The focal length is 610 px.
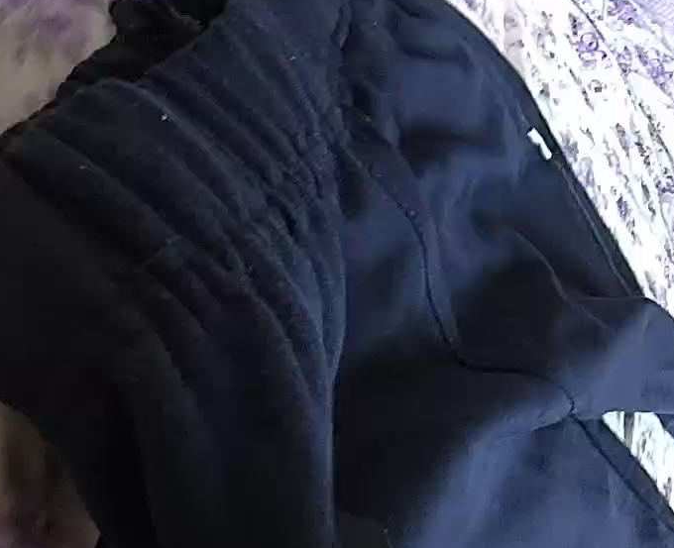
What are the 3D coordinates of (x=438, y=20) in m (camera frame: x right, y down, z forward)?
(0.048, -0.113, 0.254)

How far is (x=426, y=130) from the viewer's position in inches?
8.85

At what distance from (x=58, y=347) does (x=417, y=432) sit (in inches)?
4.57

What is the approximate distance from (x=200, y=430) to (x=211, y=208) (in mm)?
36

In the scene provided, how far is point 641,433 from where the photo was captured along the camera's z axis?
379mm

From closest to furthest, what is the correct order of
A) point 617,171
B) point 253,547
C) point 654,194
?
point 253,547, point 617,171, point 654,194

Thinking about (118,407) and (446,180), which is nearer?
(118,407)

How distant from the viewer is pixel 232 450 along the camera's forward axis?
78mm

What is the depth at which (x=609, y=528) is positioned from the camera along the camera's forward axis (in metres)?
0.258

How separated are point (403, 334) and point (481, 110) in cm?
12.2

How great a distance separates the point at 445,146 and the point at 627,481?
198 millimetres

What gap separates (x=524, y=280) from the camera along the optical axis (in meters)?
0.234

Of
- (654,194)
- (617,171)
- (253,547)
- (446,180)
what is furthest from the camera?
(654,194)

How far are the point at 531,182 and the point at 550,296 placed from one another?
0.298 feet

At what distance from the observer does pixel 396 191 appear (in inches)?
7.19

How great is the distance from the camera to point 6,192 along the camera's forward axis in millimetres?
88

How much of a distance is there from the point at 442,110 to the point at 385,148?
6.2cm

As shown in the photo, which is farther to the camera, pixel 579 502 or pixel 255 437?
pixel 579 502

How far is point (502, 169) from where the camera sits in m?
0.258

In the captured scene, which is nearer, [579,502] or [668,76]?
[579,502]

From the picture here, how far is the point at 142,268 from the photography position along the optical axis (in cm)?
8.5

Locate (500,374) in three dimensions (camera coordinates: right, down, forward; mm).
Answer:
(57, 33, 203)

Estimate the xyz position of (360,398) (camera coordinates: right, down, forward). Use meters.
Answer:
(0.007, 0.035, 0.169)
